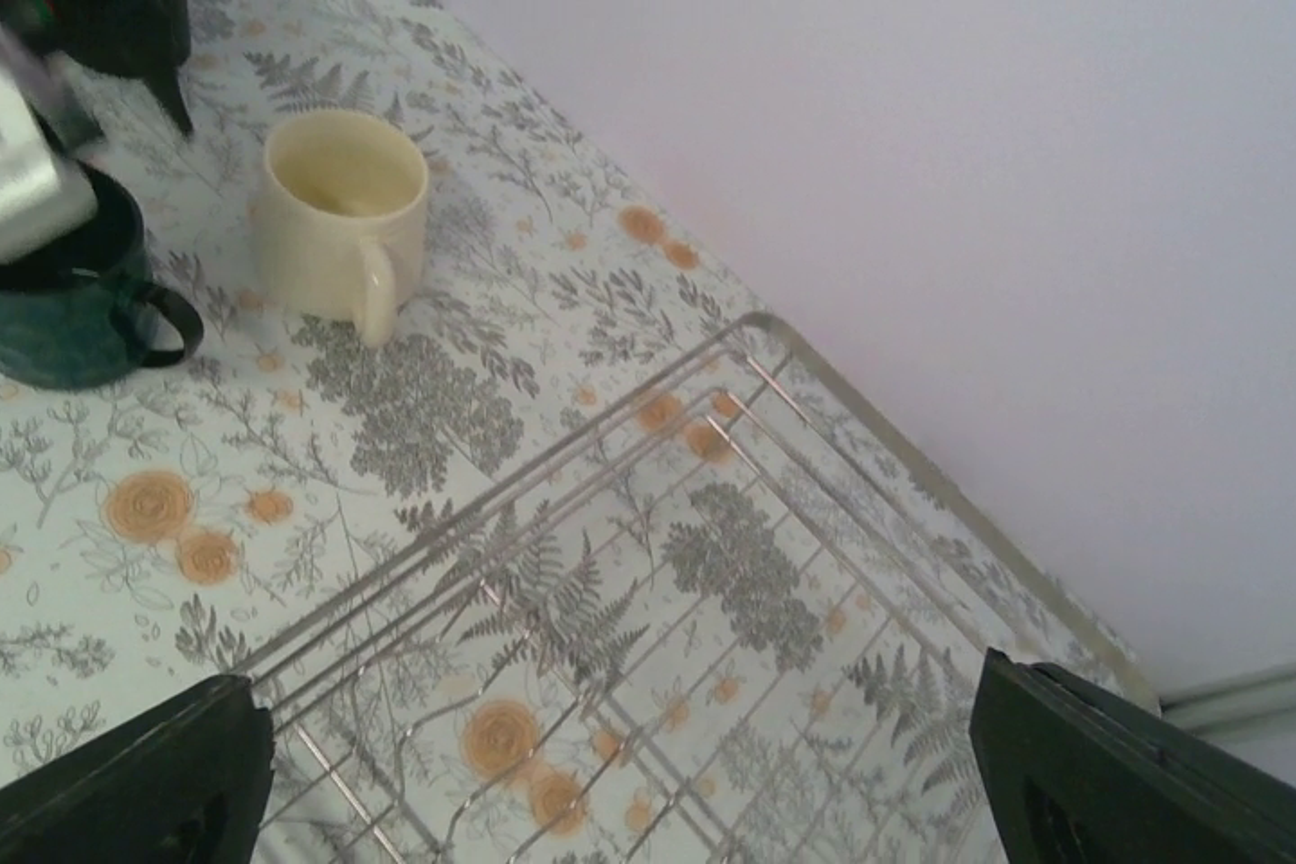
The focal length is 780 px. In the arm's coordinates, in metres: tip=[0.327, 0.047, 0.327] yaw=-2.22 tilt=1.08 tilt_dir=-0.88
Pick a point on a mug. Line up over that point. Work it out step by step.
Mug: at (308, 238)
Where the gripper would land: below the picture
Error right in the picture ~ -0.097 m
Error up in the picture ~ 0.303 m
Picture right, in the arm's axes = (cos(yaw), sin(yaw)) = (cos(-2.22), sin(-2.22)) = (-0.605, -0.797)
Picture up, in the arm's axes = (-sin(yaw), cos(yaw)) = (0.797, -0.605)
Move = error right * picture right + error up * picture up = -0.097 * (-0.605, -0.797) + 0.303 * (0.797, -0.605) = (0.300, -0.106) m
Goal = tip + move = (0.327, 0.047) + (0.300, -0.106) = (0.627, -0.059) m
Length of the move = sqrt(0.300**2 + (-0.106)**2) = 0.318 m
Lined up before the move (within 0.02 m)? 0.318 >= 0.02, so no
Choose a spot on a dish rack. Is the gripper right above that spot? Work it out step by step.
Dish rack: at (648, 670)
Where the gripper would land: below the picture
Error right in the picture ~ 0.133 m
Error up in the picture ~ 0.111 m
Picture right, in the arm's axes = (cos(yaw), sin(yaw)) = (cos(-2.22), sin(-2.22)) = (-0.605, -0.797)
Picture up, in the arm's axes = (-sin(yaw), cos(yaw)) = (0.797, -0.605)
Move = error right * picture right + error up * picture up = 0.133 * (-0.605, -0.797) + 0.111 * (0.797, -0.605) = (0.008, -0.173) m
Goal = tip + move = (0.327, 0.047) + (0.008, -0.173) = (0.335, -0.126) m
Length of the move = sqrt(0.008**2 + (-0.173)**2) = 0.173 m
Lined up (within 0.02 m)? 0.173 >= 0.02, so no
